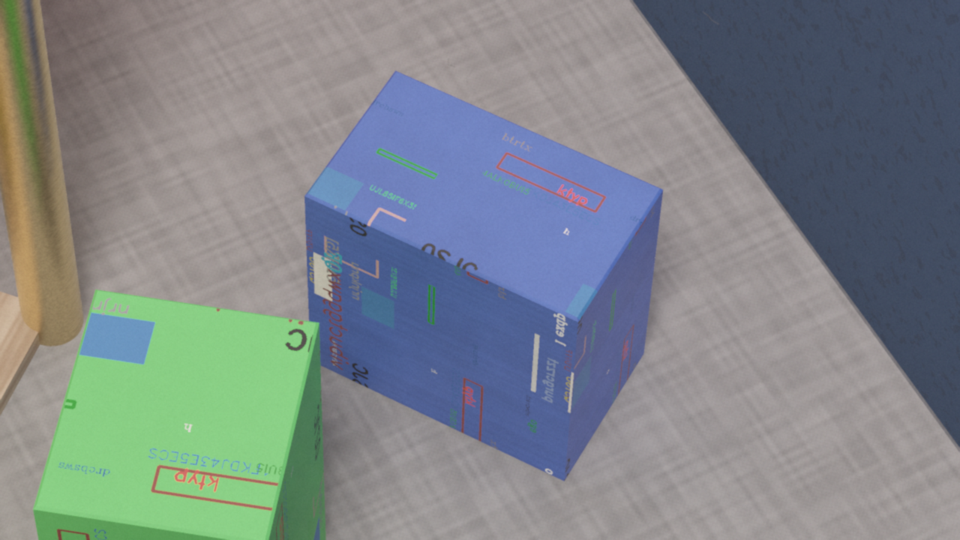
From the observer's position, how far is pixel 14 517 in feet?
3.230

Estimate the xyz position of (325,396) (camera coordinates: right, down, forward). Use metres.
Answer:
(-0.049, 0.040, 1.013)

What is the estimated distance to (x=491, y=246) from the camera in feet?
3.075

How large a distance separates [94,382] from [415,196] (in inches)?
5.02

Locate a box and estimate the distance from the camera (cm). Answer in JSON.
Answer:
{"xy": [480, 272], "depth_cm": 93.2}

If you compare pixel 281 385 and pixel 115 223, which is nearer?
pixel 281 385

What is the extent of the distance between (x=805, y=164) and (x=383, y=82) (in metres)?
0.276

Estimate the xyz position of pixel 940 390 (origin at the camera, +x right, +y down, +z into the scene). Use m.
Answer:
(0.183, 0.048, 1.271)

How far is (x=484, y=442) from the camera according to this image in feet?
3.290

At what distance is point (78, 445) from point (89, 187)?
215mm

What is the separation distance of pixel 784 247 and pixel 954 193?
162mm

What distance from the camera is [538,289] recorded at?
929mm

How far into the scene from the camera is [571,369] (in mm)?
944

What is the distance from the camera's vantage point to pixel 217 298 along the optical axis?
1033 millimetres

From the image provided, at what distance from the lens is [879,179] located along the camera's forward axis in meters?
1.247

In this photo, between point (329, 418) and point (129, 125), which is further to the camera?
point (129, 125)

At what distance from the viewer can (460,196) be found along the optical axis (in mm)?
947

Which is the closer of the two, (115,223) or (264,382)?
(264,382)
